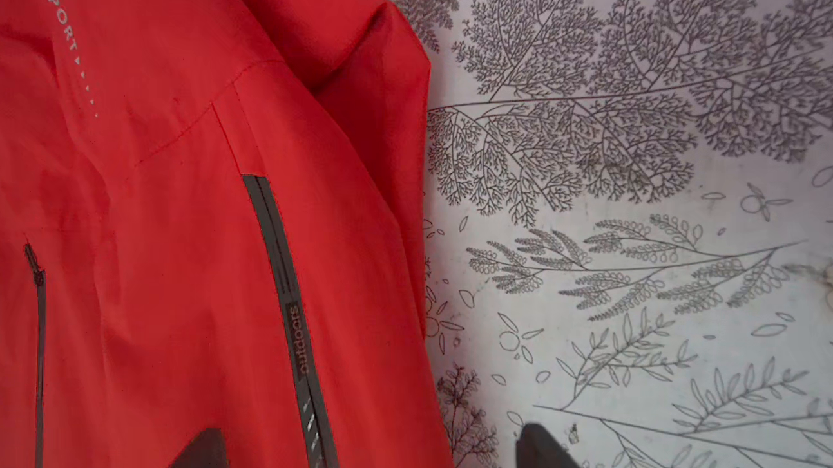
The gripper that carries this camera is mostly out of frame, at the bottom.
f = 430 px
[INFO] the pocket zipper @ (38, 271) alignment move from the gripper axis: 27 cm left and 11 cm down
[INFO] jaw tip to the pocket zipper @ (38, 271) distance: 36 cm
